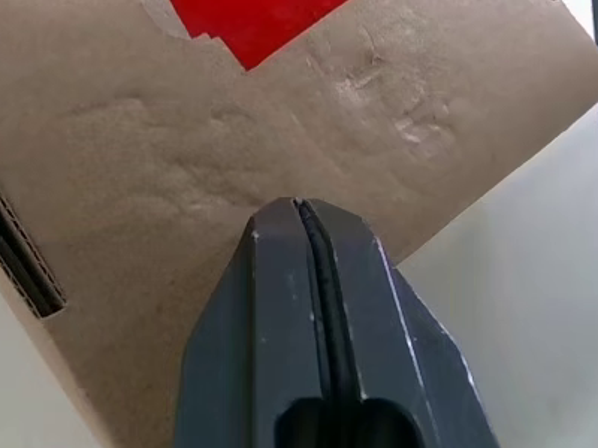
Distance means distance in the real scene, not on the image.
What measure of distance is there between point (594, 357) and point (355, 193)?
114mm

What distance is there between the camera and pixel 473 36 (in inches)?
5.31

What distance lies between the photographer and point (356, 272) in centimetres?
7.1

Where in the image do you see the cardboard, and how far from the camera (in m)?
[230, 157], 0.105 m

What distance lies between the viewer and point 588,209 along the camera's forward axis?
0.649 ft

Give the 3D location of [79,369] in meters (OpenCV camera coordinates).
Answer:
(-0.032, 0.021, 0.086)

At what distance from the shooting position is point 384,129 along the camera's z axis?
0.12 m

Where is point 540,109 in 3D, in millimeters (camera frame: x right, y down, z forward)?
(55, -26, 136)

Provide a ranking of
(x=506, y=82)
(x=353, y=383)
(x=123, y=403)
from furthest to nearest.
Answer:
(x=506, y=82), (x=123, y=403), (x=353, y=383)

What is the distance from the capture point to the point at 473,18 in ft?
0.45

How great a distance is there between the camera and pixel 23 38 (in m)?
0.10

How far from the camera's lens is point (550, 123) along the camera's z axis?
13.7 cm

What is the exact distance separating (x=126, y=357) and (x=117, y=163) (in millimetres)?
31

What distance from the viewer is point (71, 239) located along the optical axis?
9.0 centimetres

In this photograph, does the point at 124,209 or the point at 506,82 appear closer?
the point at 124,209

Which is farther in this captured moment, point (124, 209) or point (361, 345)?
point (124, 209)

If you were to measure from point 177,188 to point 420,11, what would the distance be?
0.237 feet

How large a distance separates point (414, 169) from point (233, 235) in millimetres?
41
